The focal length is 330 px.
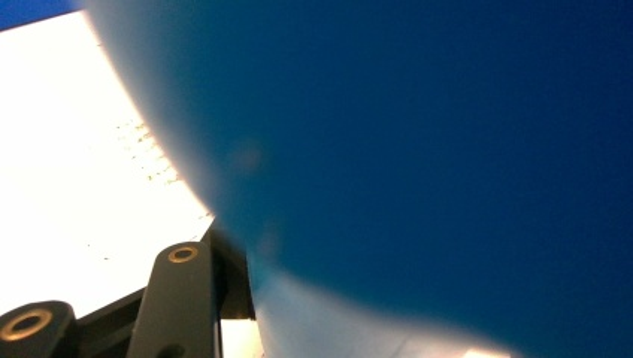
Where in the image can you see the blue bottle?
(417,149)

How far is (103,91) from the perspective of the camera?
0.243 metres

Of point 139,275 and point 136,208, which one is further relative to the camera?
point 136,208

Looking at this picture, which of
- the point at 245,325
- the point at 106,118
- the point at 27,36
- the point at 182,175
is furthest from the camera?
the point at 27,36

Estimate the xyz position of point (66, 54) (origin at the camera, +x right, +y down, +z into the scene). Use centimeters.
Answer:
(-21.2, -10.5, 27.3)

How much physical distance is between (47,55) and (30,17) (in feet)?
0.227

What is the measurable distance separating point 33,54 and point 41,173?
14.9 cm

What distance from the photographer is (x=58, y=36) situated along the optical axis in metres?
0.291

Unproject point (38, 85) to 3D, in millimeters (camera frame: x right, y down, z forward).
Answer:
(-212, -71, 245)

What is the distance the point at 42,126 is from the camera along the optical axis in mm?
217

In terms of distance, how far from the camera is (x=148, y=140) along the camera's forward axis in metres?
0.211

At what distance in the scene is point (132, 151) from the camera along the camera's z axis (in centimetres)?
20.5

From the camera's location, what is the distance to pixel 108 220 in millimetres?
173

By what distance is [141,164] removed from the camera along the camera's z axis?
19.8cm

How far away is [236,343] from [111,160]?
0.139 metres

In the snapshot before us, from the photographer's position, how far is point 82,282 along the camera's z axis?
15.2cm

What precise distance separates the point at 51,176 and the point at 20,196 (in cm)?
1.7

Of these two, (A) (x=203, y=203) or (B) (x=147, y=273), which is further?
(A) (x=203, y=203)
